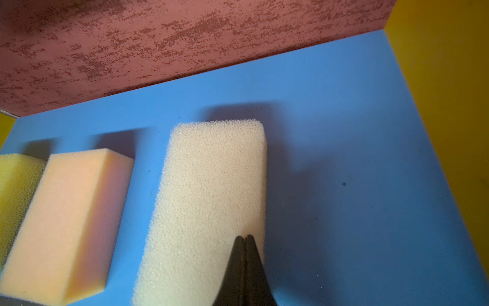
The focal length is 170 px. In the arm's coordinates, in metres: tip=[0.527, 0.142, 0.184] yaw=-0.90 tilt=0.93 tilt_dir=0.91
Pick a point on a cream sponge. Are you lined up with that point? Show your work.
Cream sponge: pixel (211, 198)
Spot straight below the gripper: (250, 243)
Error right in the image: about -0.014 m
Error up in the image: about 0.024 m
Image right, in the arm's axes = (cos(yaw), sin(yaw)) = (cos(-0.90), sin(-0.90)) = (0.622, -0.783)
Image up, in the arm's axes = (-sin(yaw), cos(yaw)) = (0.783, 0.622)
Move = error right * image right + error up * image up = -0.014 * (0.622, -0.783) + 0.024 * (0.783, 0.622) = (0.010, 0.026) m
Goal = tip + move = (0.527, 0.142) + (0.010, 0.026) = (0.537, 0.168) m
Distance to move = sqrt(0.010^2 + 0.026^2) = 0.028 m
Lined up (within 0.02 m)? 0.028 >= 0.02, so no
